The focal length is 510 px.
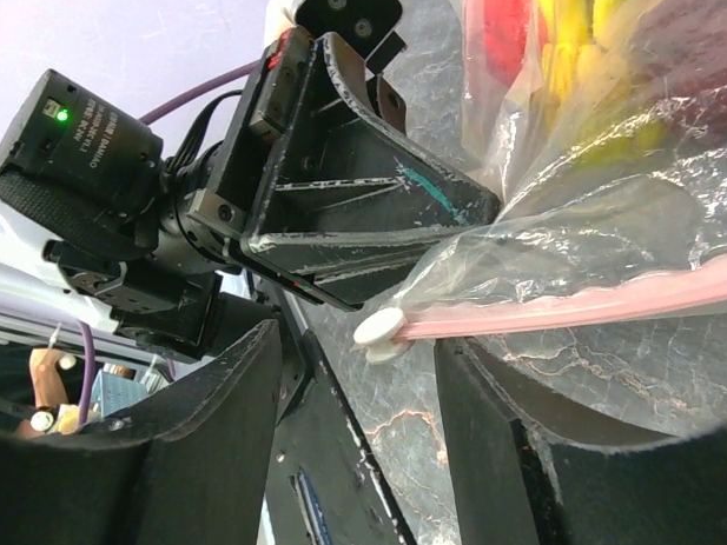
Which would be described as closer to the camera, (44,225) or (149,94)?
(44,225)

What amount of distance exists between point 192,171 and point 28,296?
241mm

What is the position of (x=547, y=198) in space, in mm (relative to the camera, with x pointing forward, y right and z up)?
(131, 47, 19)

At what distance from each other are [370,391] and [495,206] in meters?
0.235

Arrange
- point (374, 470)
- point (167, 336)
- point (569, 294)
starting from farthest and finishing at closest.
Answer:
1. point (167, 336)
2. point (374, 470)
3. point (569, 294)

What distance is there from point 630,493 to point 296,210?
14.9cm

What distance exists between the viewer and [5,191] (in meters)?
0.210

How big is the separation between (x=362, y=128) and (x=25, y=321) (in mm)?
707

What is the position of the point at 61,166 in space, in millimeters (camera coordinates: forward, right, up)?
(206, -123, 43)

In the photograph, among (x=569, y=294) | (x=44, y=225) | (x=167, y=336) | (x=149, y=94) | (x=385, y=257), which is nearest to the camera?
(x=569, y=294)

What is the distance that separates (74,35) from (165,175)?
492 mm

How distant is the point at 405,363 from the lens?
32.7 centimetres

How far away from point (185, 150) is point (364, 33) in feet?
0.332

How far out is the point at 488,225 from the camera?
0.444 ft

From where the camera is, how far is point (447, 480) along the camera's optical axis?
0.265 m

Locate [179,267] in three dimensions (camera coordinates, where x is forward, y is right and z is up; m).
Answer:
(0.270, -0.098, 0.002)

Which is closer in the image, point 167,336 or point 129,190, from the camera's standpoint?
point 129,190

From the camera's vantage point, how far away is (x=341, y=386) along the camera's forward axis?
381mm

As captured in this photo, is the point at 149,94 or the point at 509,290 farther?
the point at 149,94

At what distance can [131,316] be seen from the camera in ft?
1.287

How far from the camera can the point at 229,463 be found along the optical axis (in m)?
0.088

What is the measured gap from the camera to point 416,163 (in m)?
0.160

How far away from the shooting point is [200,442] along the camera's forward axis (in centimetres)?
7.3
